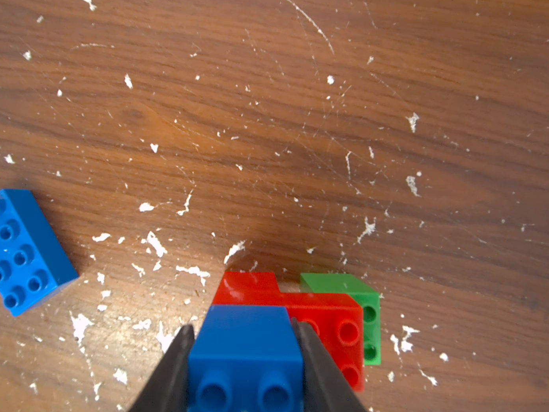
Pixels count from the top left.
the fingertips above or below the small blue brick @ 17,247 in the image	below
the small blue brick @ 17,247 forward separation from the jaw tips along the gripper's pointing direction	62 millimeters
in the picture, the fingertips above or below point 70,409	above
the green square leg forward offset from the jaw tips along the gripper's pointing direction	45 millimeters
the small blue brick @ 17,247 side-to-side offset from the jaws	left 130 millimeters
